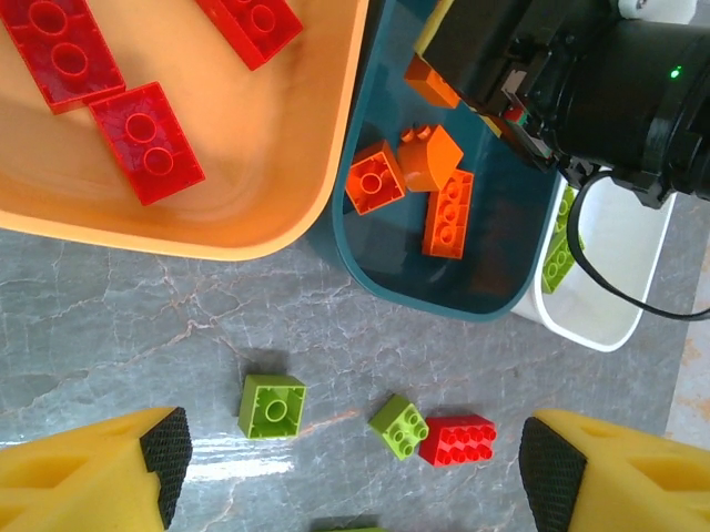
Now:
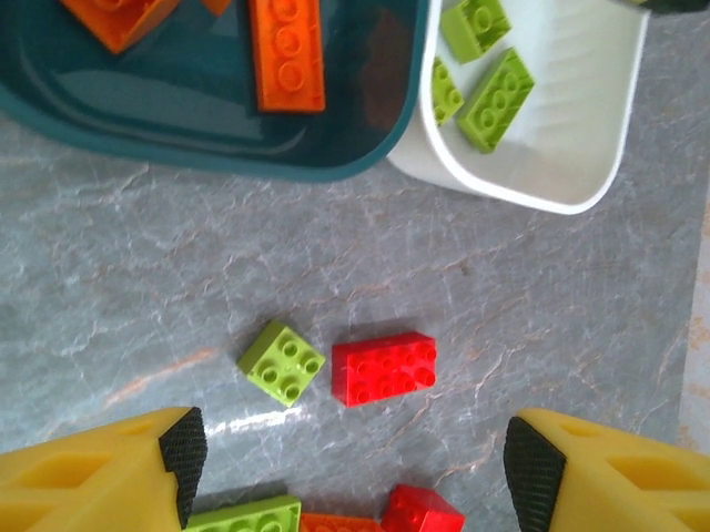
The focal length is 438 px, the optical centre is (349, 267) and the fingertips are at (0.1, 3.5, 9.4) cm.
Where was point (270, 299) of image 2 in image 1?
[396, 379]
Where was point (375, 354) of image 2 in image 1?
[455, 429]
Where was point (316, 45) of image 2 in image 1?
[464, 217]
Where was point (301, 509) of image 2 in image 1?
out of view
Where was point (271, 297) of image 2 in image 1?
[397, 378]
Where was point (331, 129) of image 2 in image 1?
[462, 271]
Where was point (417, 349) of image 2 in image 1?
[482, 430]
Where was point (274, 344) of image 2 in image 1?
[403, 413]
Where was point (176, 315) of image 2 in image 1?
[342, 383]
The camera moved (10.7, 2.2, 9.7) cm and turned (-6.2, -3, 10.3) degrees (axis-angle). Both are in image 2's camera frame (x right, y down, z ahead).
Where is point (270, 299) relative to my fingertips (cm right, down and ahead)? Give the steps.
In image 1: (396, 379)
Lens distortion: small
Without the rotation = (396, 379) rotated by (6.2, 3, -10.3) degrees = (433, 319)
Parallax in x = 433 - 270 = 163 px
Pixels from centre = 433 - 349 = 84 px
Depth = (focal length · move right - pixels from centre · move ahead) / parallax = (438 · 10.7 - 84 · 9.7) / 163 = (4686.6 - 814.8) / 163 = 3871.8 / 163 = 23.8 cm
Right of the camera = (x - centre x) · depth / focal length = (270 - 349) · 23.8 / 438 = -4.3 cm
Down from the camera = (y - centre y) · depth / focal length = (299 - 267) · 23.8 / 438 = 1.7 cm
Offset = (right, down, depth) - fingertips = (-4.3, 1.7, 23.8) - (0.1, 3.5, 9.4) = (-4.4, -1.8, 14.4) cm
Would closing now pinch that exact spot? no
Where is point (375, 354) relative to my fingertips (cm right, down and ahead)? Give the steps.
In image 1: (455, 429)
Lens distortion: small
Without the rotation = (455, 429) rotated by (6.2, 3, -10.3) degrees = (499, 356)
Parallax in x = 499 - 375 = 124 px
Pixels from centre = 499 - 349 = 150 px
Depth = (focal length · move right - pixels from centre · move ahead) / parallax = (438 · 10.7 - 150 · 9.7) / 124 = (4686.6 - 1455) / 124 = 3231.6 / 124 = 26.1 cm
Right of the camera = (x - centre x) · depth / focal length = (375 - 349) · 26.1 / 438 = 1.5 cm
Down from the camera = (y - centre y) · depth / focal length = (354 - 267) · 26.1 / 438 = 5.2 cm
Offset = (right, down, depth) - fingertips = (1.5, 5.2, 26.1) - (0.1, 3.5, 9.4) = (1.4, 1.7, 16.7) cm
Would closing now pinch that exact spot? no
